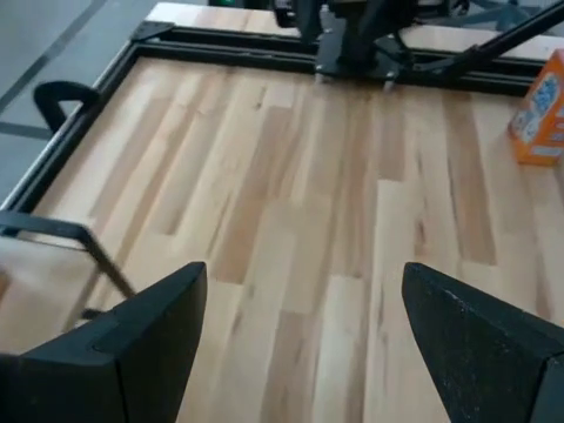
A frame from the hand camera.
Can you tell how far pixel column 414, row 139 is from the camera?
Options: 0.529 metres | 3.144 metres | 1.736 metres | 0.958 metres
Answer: 0.529 metres
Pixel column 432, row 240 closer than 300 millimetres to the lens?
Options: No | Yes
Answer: No
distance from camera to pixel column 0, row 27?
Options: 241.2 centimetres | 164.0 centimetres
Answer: 241.2 centimetres
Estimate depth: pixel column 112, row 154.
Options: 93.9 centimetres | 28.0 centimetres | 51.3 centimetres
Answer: 51.3 centimetres
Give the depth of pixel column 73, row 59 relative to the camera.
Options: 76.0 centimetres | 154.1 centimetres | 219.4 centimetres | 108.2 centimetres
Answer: 219.4 centimetres
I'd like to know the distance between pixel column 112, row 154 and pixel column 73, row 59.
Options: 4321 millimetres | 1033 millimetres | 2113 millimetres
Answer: 2113 millimetres
